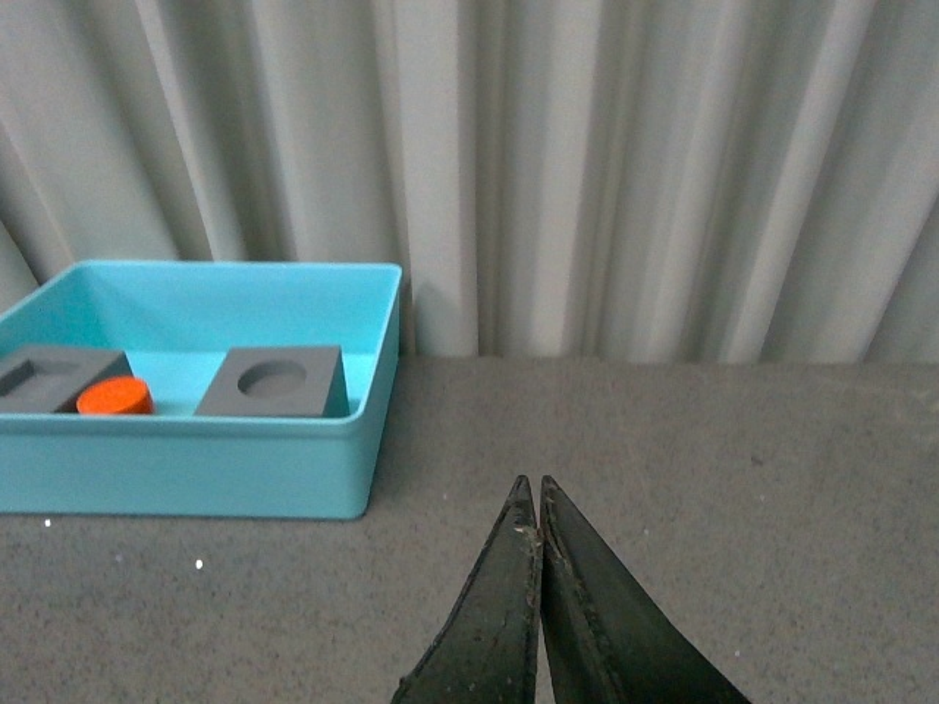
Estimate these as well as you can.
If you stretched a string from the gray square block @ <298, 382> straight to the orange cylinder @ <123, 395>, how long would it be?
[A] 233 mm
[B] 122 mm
[B]
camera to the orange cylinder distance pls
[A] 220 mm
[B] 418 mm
[B]
